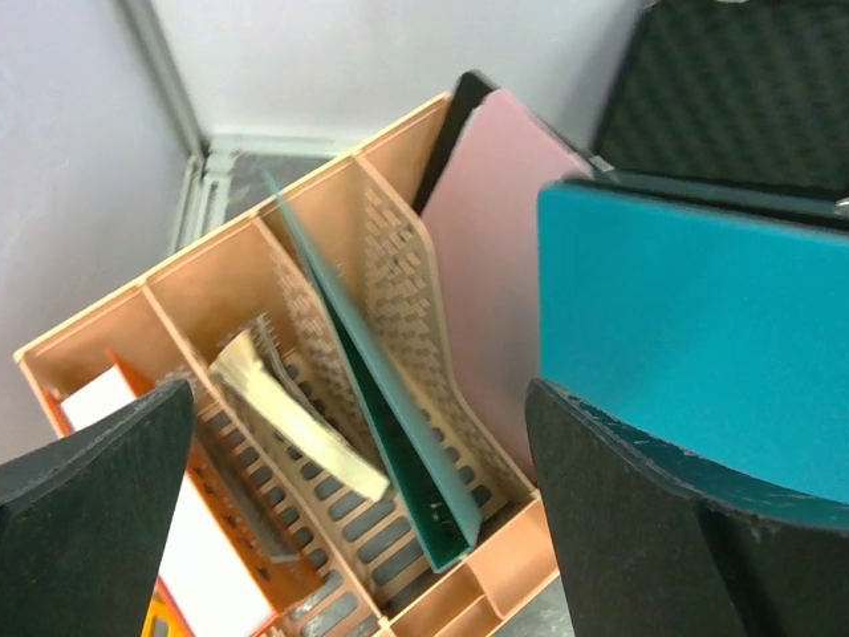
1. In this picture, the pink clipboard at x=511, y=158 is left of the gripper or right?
Right.
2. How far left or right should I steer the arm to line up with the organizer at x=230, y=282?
Left: 9 centimeters.
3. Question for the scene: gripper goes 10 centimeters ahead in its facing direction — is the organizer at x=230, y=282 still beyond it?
Yes.
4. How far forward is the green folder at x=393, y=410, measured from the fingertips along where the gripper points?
7 centimeters.
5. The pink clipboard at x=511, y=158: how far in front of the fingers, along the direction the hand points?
23 centimeters.
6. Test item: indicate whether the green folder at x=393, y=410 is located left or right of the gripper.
Right.
